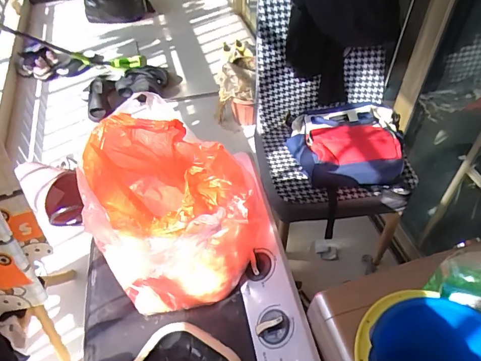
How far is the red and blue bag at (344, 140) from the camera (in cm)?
121.7
